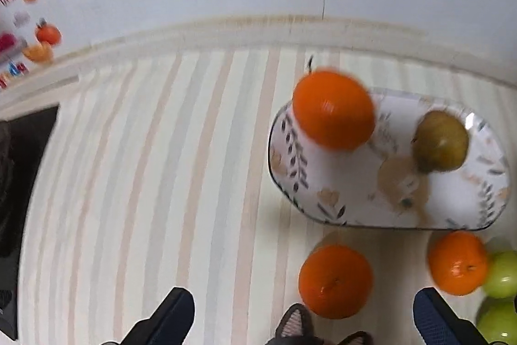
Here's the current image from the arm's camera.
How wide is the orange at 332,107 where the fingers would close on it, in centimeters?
About 7.9 cm.

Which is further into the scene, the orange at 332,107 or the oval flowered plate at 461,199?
The oval flowered plate is the farther one.

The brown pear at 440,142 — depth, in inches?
It's roughly 9.6 in from the lens.

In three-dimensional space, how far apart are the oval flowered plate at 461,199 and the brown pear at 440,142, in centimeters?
Roughly 8.3 cm in a straight line.

